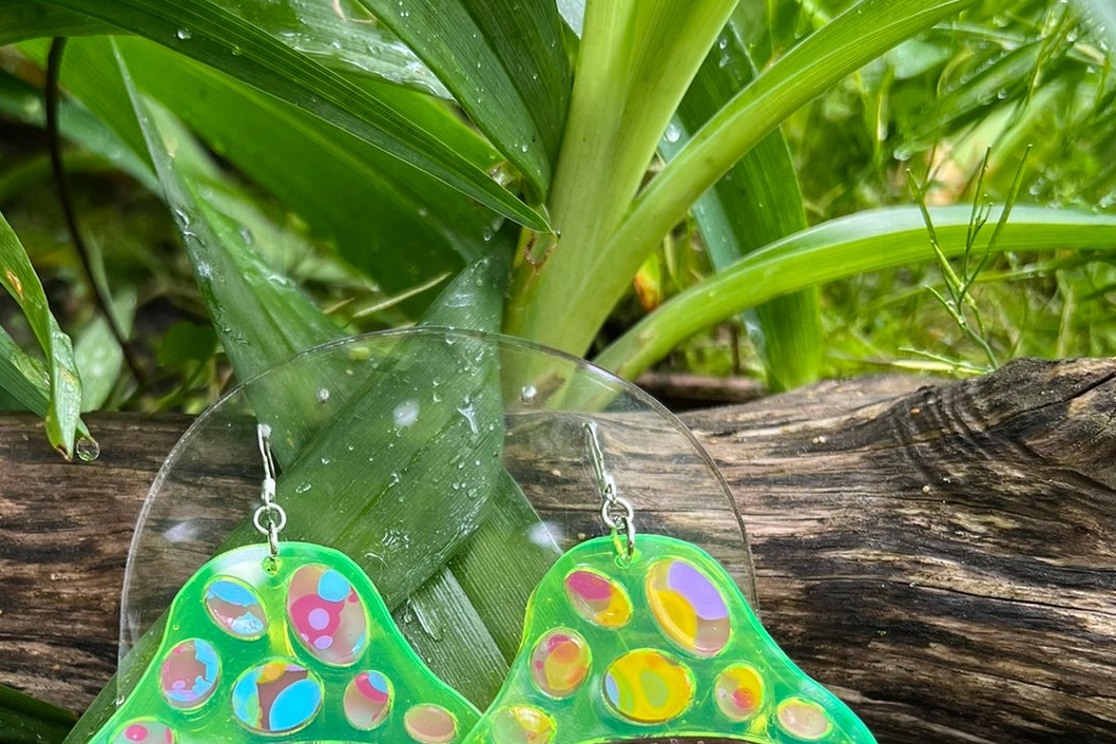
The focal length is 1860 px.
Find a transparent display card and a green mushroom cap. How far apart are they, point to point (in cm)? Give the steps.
Transparent display card: at (407, 714), depth: about 25.1 cm
Green mushroom cap: at (661, 705), depth: about 24.8 cm
Gap in the image plane: about 3.4 cm
Depth gap = 25.1 - 24.8 = 0.3 cm
Straight-line distance = sqrt(gap in the image plane^2 + depth gap^2) = sqrt(3.4^2 + 0.3^2) = 3.4 cm
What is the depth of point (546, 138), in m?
0.29
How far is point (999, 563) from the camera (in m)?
0.28
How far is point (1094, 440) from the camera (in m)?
0.27
